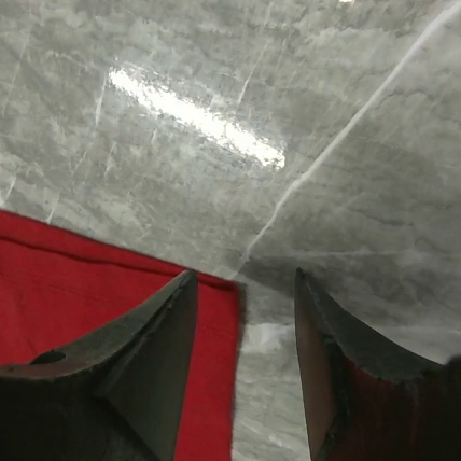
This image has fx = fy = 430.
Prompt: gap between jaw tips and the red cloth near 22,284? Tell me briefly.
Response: Straight-line range from the fingertips to the red cloth near 22,284: 13.3 centimetres.

